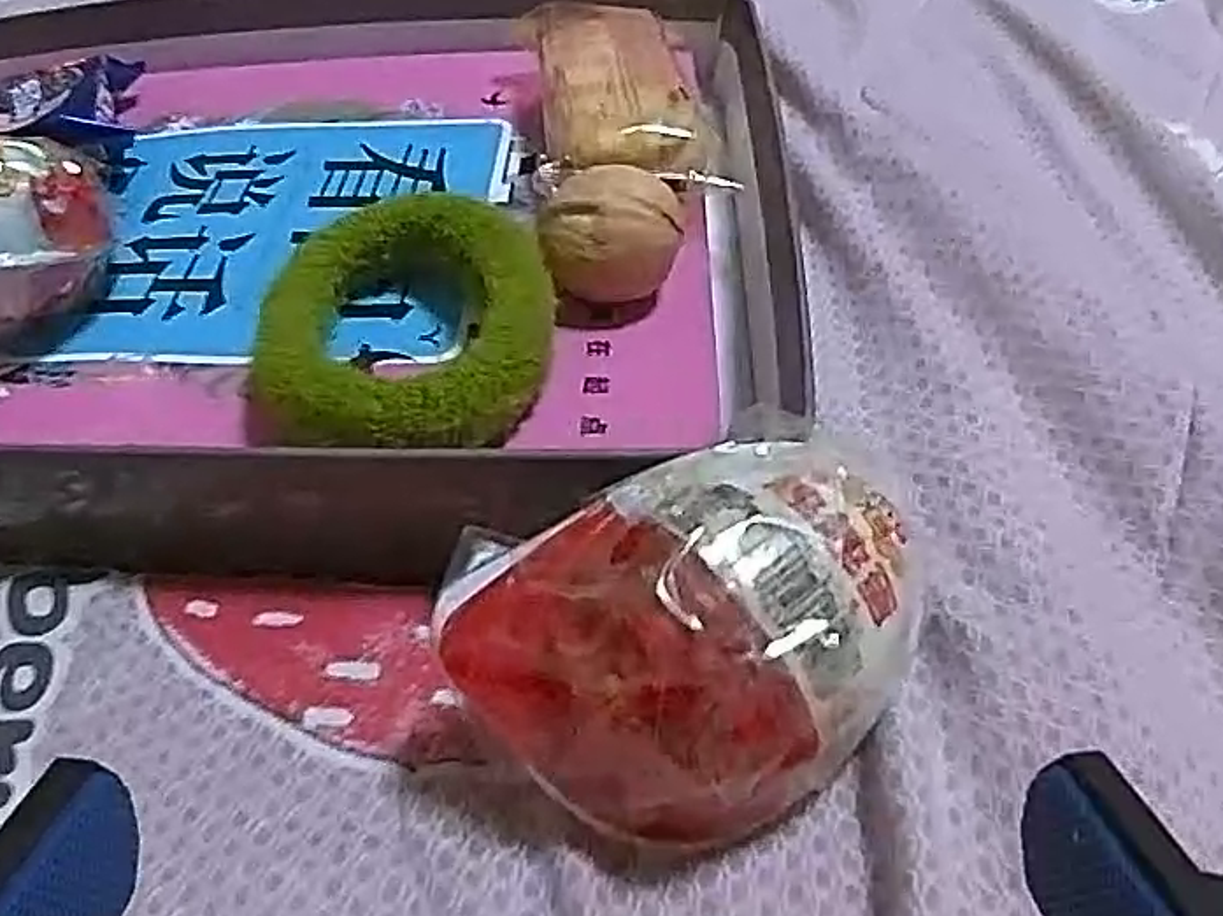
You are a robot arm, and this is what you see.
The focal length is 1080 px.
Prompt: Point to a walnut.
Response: (613, 229)

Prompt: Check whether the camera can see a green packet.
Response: no

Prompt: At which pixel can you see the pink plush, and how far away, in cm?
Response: No pink plush in view, so I can't say.

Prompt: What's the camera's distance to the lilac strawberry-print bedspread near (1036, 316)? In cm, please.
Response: approximately 24.6cm

